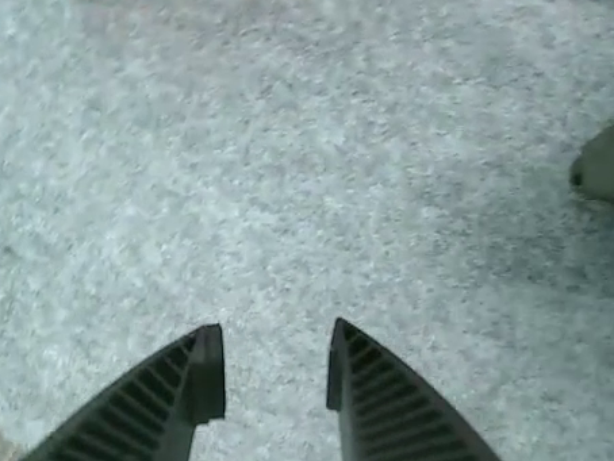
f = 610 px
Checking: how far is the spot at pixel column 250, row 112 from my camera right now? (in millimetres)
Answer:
266 mm
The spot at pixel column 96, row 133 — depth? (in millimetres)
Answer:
277 mm
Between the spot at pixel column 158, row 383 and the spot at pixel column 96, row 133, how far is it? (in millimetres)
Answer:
198 mm
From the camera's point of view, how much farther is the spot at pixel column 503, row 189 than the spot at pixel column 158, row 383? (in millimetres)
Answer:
140 mm
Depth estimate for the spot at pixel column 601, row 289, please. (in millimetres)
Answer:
242 mm
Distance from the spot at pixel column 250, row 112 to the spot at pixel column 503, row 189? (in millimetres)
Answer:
109 mm
